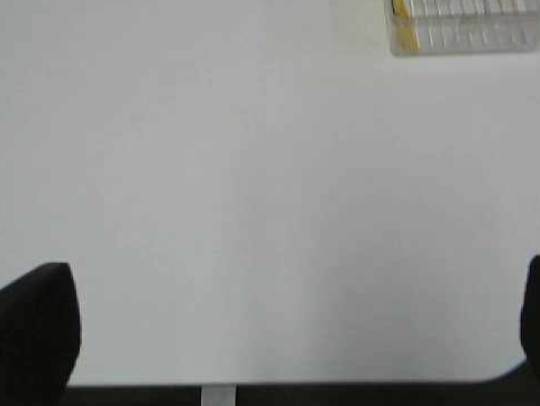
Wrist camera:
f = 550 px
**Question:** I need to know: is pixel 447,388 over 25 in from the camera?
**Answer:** No.

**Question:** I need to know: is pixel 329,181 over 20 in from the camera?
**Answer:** No.

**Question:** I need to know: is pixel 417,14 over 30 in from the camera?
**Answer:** No.

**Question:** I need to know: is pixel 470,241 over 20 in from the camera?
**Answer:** No.

